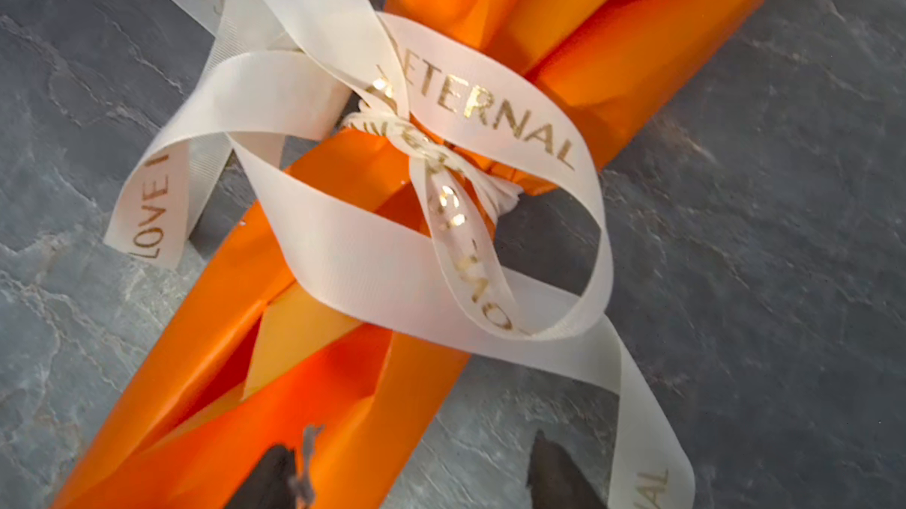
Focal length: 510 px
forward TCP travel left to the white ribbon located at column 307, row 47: 9.3 centimetres
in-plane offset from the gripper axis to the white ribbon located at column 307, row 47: left 3.0 centimetres, up 5.4 centimetres
